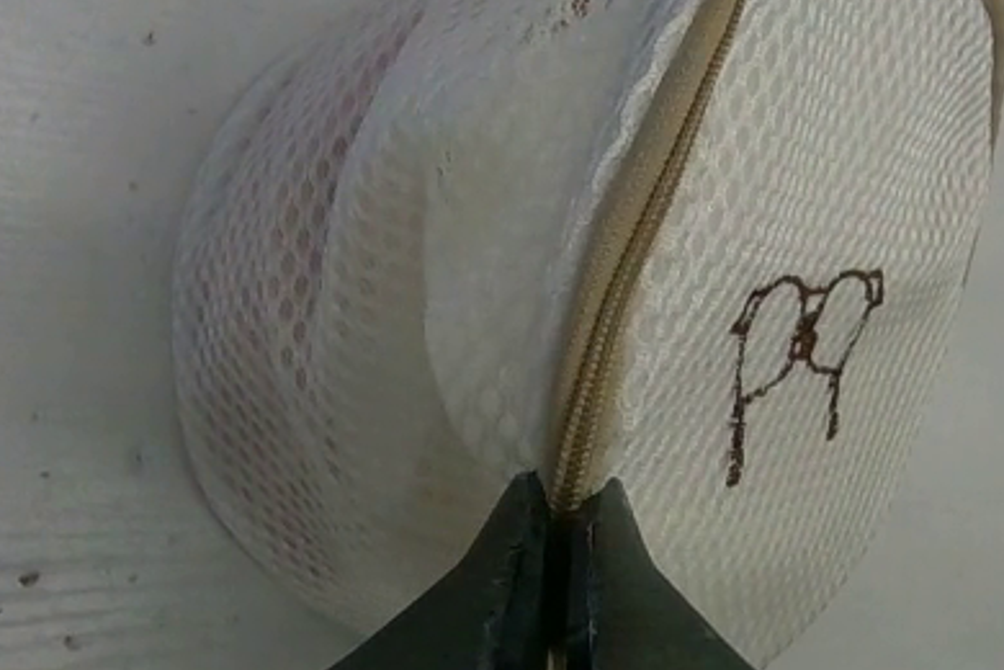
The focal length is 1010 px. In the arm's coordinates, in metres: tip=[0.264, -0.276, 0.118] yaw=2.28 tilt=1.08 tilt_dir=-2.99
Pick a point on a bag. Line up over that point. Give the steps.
Bag: at (619, 204)
Spot straight below the gripper: (254, 440)
Gap right in the image ≈ -0.006 m, after correcting for the viewing angle (in raw pixels, the point is right of the landing spot)
Gap up in the image ≈ 0.041 m
Image right, in the arm's axes = (cos(yaw), sin(yaw)) = (cos(2.28), sin(2.28)) = (-0.651, 0.759)
Image up, in the arm's axes = (-sin(yaw), cos(yaw)) = (-0.759, -0.651)
Move = gap right × image right + gap up × image up = -0.006 × (-0.651, 0.759) + 0.041 × (-0.759, -0.651) = (-0.027, -0.031) m
Goal = tip + move = (0.264, -0.276) + (-0.027, -0.031) = (0.237, -0.307) m
Length of the move = √((-0.027)² + (-0.031)²) = 0.041 m
Lined up before the move (within 0.02 m)? 0.041 ≥ 0.02, so no
